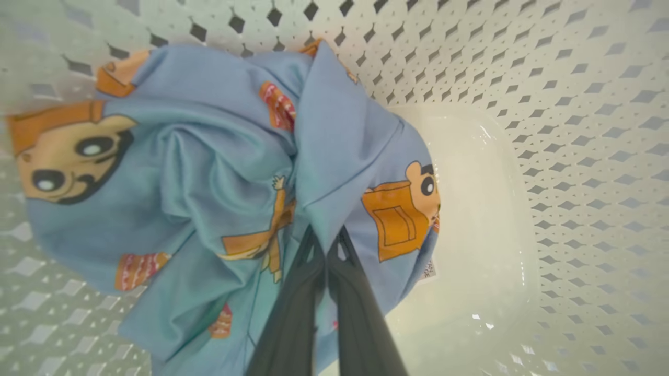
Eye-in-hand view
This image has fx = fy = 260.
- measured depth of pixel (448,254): 0.19 m
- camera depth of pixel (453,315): 0.19 m
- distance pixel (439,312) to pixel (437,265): 0.03 m
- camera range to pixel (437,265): 0.19 m
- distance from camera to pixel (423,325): 0.18 m
